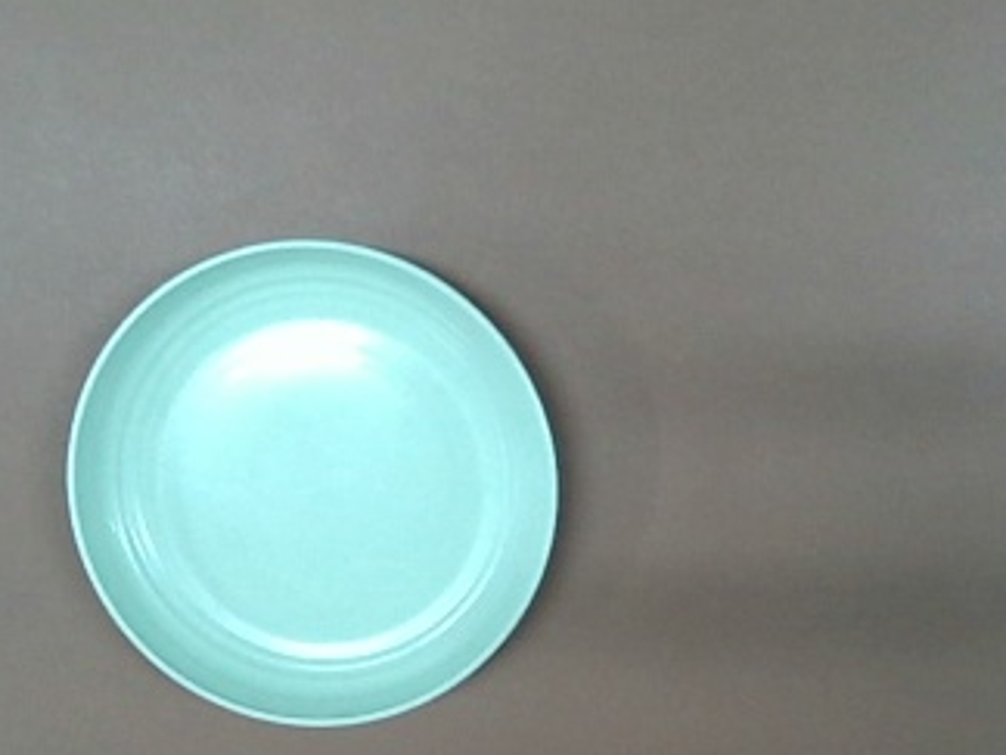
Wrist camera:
Looking at the picture, what's the actual width of the green plate at pixel [315, 483] in inches?

roughly 7.9 inches

